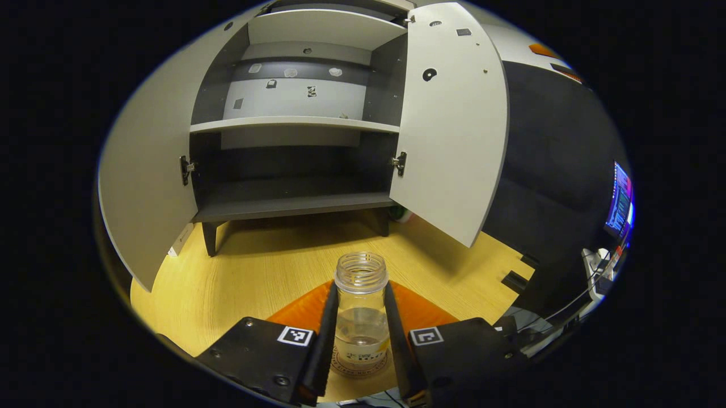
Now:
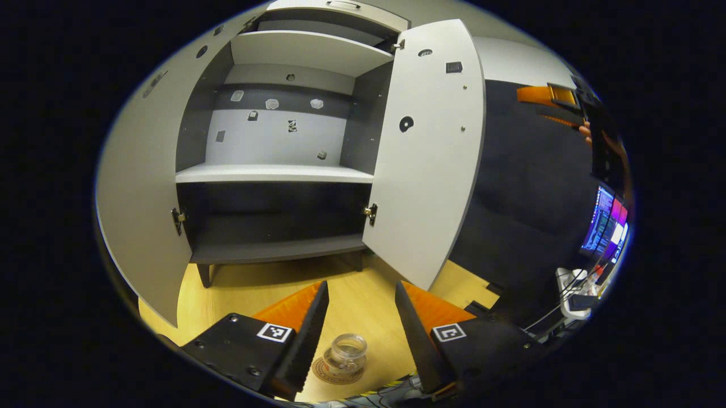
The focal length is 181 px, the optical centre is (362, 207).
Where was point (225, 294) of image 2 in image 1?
[231, 262]
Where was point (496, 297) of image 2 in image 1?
[531, 269]
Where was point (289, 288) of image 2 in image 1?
[306, 254]
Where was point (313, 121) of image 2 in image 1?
[332, 87]
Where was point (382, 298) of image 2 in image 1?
[411, 265]
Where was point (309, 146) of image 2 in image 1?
[330, 109]
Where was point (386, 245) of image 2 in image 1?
[417, 198]
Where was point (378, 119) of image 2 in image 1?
[399, 78]
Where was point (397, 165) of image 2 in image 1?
[424, 111]
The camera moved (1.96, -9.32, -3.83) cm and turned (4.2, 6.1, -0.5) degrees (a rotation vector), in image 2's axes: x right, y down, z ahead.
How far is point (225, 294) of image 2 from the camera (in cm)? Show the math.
In image 1: (231, 262)
Lens distortion: too large to triangulate
Depth by eye: about 30.6 cm
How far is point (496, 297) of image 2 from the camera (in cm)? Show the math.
In image 1: (531, 269)
Lens distortion: too large to triangulate
Depth by eye: about 40.0 cm
